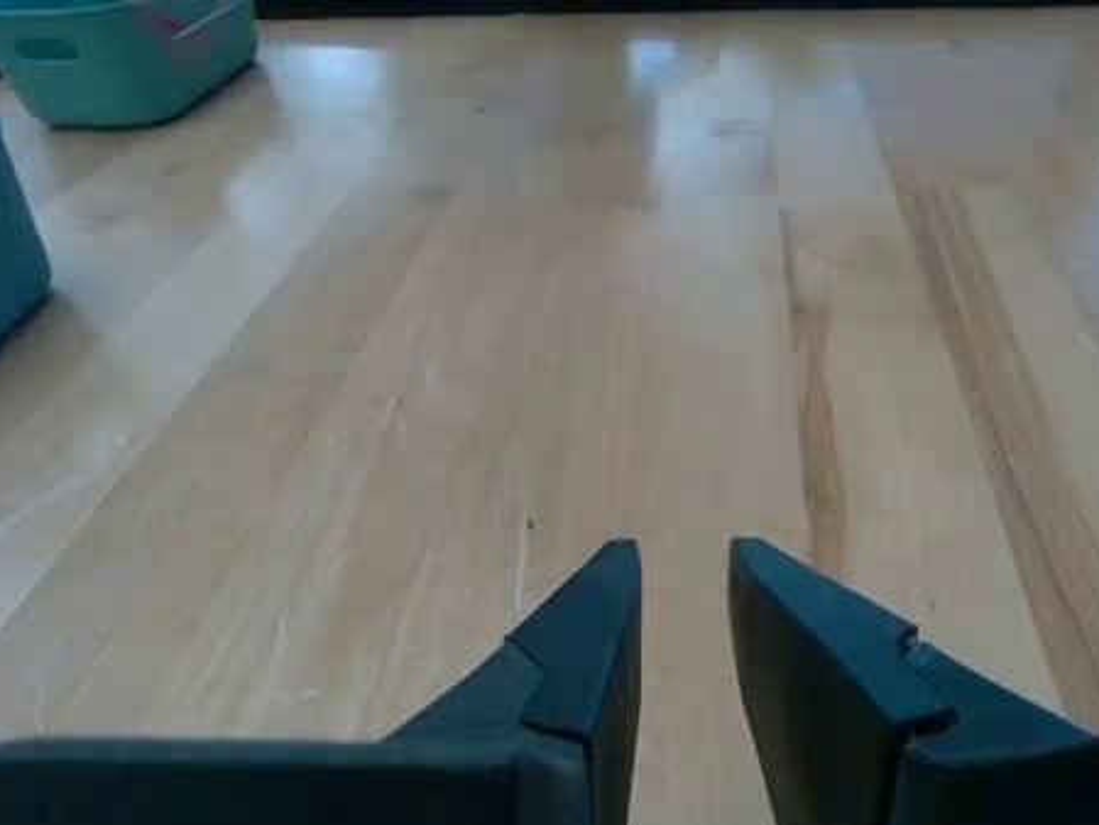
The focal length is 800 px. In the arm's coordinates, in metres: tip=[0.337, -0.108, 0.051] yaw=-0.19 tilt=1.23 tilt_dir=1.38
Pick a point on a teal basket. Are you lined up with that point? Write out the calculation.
Teal basket: at (108, 64)
Spot straight below the gripper: (667, 794)
Error right in the picture ≈ -0.264 m
Error up in the picture ≈ 0.357 m
Picture right, in the arm's axes = (cos(yaw), sin(yaw)) = (cos(-0.19), sin(-0.19)) = (0.982, -0.189)
Picture up, in the arm's axes = (-sin(yaw), cos(yaw)) = (0.189, 0.982)
Move = error right × picture right + error up × picture up = -0.264 × (0.982, -0.189) + 0.357 × (0.189, 0.982) = (-0.192, 0.400) m
Goal = tip + move = (0.337, -0.108) + (-0.192, 0.400) = (0.145, 0.292) m
Length of the move = √((-0.192)² + 0.400²) = 0.444 m
Lined up (within 0.02 m)? 0.444 ≥ 0.02, so no
